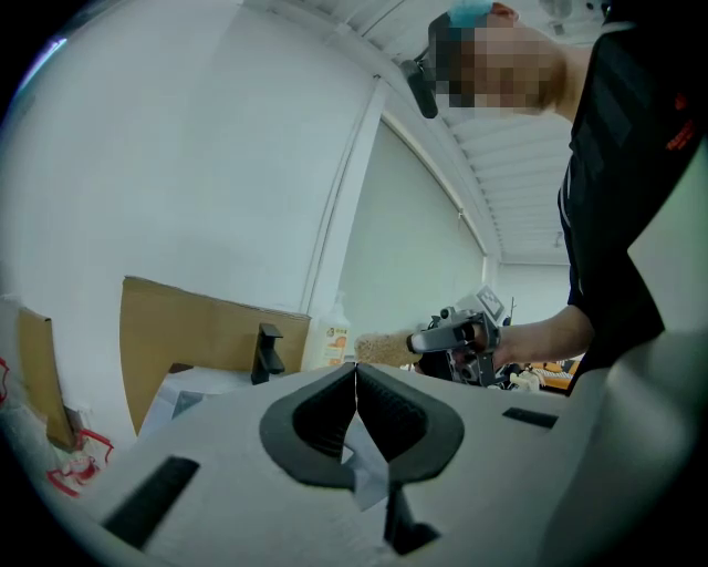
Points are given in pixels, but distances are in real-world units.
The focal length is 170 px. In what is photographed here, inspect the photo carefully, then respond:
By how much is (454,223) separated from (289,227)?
7.994ft

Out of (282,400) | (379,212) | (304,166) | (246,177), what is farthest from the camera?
(379,212)

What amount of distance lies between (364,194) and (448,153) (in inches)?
62.35

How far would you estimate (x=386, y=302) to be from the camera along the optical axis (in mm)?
1273

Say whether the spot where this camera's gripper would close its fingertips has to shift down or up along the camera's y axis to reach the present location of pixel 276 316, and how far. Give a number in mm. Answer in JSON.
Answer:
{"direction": "down", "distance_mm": 57}

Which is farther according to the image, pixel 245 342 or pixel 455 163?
pixel 455 163

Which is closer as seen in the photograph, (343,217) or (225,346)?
(225,346)

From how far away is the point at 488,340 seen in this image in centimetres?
18.9

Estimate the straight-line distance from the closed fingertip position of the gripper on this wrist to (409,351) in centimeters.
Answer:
10.9

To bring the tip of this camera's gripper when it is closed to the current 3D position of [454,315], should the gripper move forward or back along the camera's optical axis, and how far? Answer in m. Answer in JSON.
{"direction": "forward", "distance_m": 0.143}

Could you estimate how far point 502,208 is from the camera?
7.845ft

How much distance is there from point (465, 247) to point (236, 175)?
3080 millimetres

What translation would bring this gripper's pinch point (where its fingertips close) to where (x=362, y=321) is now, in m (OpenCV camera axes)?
(0.045, 0.221, 1.018)

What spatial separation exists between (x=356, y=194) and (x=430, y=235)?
1316mm

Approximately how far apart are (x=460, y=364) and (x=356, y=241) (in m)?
0.964

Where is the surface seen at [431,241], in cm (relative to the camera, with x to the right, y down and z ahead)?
(85.2, -44.1, 171.5)

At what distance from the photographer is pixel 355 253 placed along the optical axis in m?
1.075

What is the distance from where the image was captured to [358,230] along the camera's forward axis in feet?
3.566

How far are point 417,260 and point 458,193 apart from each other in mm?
1564

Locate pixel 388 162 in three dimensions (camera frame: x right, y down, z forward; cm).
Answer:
(30.0, -105.1, 126.5)

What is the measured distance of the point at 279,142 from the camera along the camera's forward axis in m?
0.486

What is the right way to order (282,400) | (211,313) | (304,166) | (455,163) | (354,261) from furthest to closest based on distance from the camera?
(455,163) → (354,261) → (304,166) → (211,313) → (282,400)

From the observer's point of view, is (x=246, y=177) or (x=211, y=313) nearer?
(x=211, y=313)

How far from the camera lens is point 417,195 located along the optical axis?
5.041 ft

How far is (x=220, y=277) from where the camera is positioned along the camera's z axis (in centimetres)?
42.0

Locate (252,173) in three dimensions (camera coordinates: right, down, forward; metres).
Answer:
(-0.342, -0.365, 0.451)

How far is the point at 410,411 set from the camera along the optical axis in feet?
0.200
